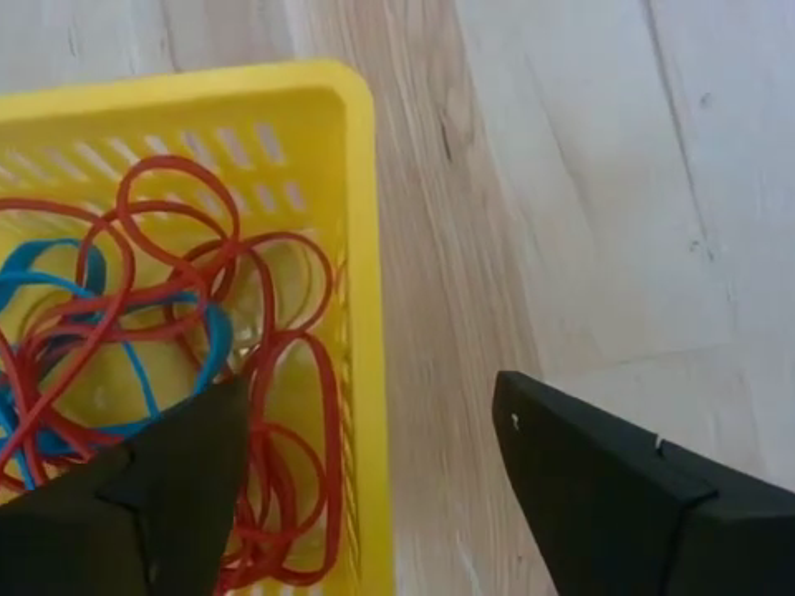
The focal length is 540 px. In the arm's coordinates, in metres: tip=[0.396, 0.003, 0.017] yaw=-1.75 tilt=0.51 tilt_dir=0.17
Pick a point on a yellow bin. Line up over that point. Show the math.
Yellow bin: pixel (272, 121)
Where the gripper would land: (379, 396)
Offset right in the picture: about -0.015 m
Offset up in the picture: about 0.048 m
Picture right, in the arm's axes = (cos(yaw), sin(yaw)) = (cos(-1.75), sin(-1.75)) = (-0.178, -0.984)
Picture up, in the arm's axes = (-sin(yaw), cos(yaw)) = (0.984, -0.178)
Move = offset right * picture right + offset up * picture up = -0.015 * (-0.178, -0.984) + 0.048 * (0.984, -0.178) = (0.050, 0.006) m
Target = tip + move = (0.396, 0.003) + (0.050, 0.006) = (0.446, 0.009) m
Length of the move = sqrt(0.050^2 + 0.006^2) = 0.050 m
Lined up already (within 0.02 m)? 0.050 >= 0.02, so no
